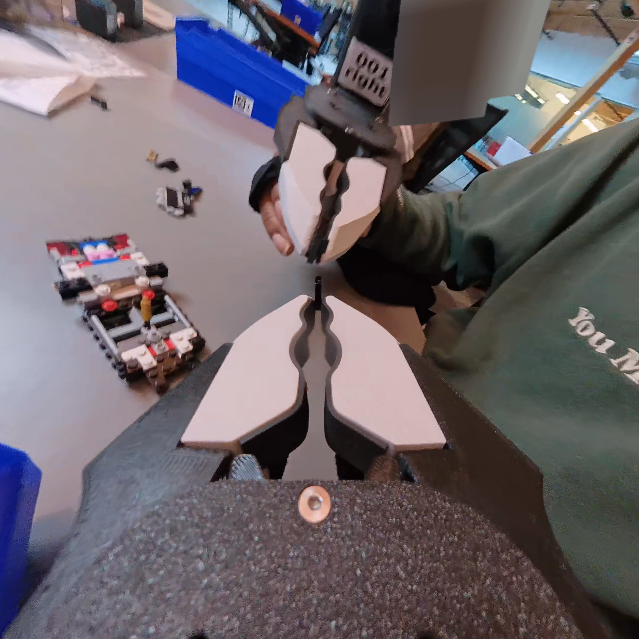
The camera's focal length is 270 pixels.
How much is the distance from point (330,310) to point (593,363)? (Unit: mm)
221 millimeters

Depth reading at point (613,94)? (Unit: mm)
4143 millimeters

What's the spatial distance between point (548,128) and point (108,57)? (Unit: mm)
5832 millimeters

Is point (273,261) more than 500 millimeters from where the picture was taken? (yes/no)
No

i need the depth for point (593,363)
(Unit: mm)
200 millimeters

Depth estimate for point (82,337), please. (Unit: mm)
172 millimeters

